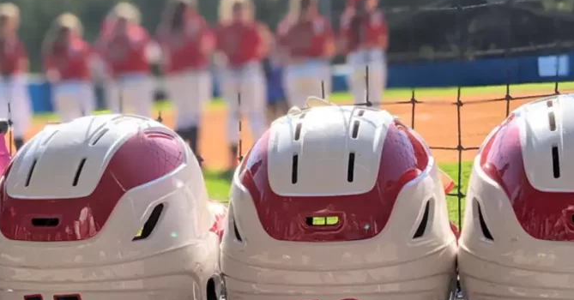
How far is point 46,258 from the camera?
1.44 metres

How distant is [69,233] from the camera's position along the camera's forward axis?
143 cm

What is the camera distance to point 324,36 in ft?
19.8

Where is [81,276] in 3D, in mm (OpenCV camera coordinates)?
(-355, 219, 1444)

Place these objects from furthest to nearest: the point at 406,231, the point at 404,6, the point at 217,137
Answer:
the point at 217,137 > the point at 404,6 > the point at 406,231

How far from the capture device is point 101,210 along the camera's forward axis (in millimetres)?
1447

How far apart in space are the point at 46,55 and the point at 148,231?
541cm

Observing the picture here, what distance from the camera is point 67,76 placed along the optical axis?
5967 millimetres

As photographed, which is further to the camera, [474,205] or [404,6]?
[404,6]

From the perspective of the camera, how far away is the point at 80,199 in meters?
1.44

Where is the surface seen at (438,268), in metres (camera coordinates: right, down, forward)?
(0.26, 0.20, 1.45)

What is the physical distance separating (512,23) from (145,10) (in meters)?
9.47

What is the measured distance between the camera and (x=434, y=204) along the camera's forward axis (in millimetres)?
1457

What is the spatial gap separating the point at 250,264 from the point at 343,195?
20cm

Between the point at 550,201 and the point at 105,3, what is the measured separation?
36.9ft

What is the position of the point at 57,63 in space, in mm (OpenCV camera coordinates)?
(-1649, -626, 6019)

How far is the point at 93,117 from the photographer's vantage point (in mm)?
1616

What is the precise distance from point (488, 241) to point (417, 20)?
208cm

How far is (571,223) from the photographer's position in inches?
51.9

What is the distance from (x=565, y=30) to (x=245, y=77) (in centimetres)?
385

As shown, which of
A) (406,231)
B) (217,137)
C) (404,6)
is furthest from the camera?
(217,137)

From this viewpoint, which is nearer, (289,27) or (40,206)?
(40,206)

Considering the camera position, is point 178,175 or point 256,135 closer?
point 178,175
